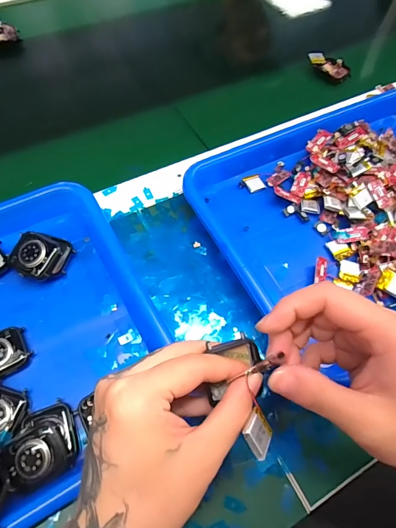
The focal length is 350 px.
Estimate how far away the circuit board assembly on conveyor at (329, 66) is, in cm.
50.4
